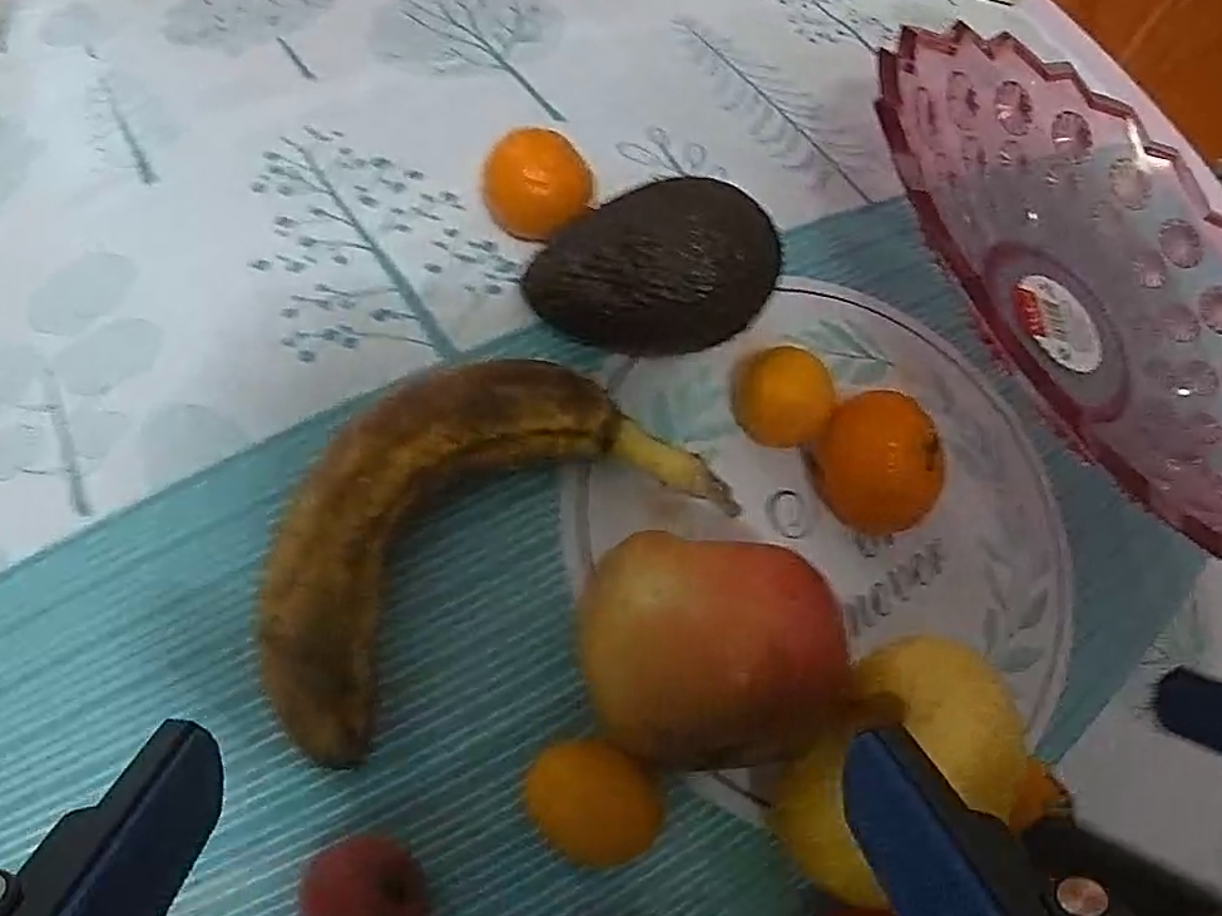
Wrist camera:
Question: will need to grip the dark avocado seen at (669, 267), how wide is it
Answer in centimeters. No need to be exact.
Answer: My estimate is 5 cm.

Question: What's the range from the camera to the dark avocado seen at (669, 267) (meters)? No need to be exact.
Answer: Close to 0.21 m.

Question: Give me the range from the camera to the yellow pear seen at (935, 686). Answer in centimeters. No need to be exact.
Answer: Approximately 16 cm.

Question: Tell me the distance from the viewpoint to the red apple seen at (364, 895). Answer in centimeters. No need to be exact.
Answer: Approximately 16 cm.

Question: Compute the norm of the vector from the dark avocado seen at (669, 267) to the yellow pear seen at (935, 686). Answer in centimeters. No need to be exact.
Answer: 14 cm

